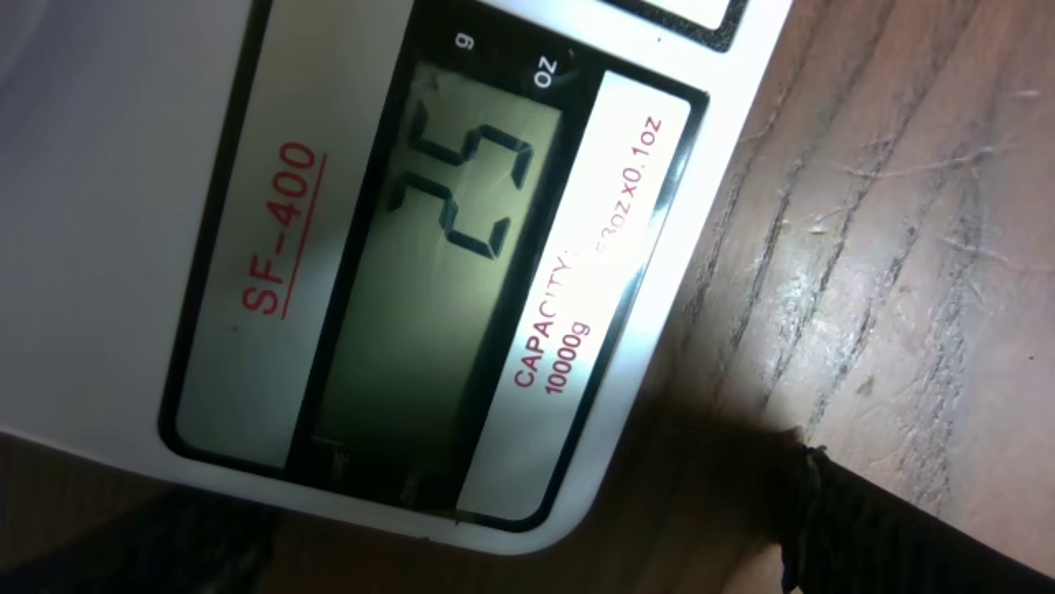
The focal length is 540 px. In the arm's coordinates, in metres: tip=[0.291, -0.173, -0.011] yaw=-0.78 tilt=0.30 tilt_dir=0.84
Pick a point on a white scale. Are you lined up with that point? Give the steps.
White scale: pixel (99, 248)
Spot straight below the gripper: (524, 487)
Gap right in the image ≈ -0.054 m
Gap up in the image ≈ 0.043 m
Image right, in the arm's axes = (cos(yaw), sin(yaw)) = (cos(-0.78), sin(-0.78)) = (0.711, -0.703)
Image up, in the arm's axes = (-sin(yaw), cos(yaw)) = (0.703, 0.711)
Move = gap right × image right + gap up × image up = -0.054 × (0.711, -0.703) + 0.043 × (0.703, 0.711) = (-0.008, 0.069) m
New position = tip + move = (0.291, -0.173) + (-0.008, 0.069) = (0.283, -0.104) m
Distance to move = √((-0.008)² + 0.069²) = 0.069 m
Lined up (within 0.02 m)? 0.069 ≥ 0.02, so no
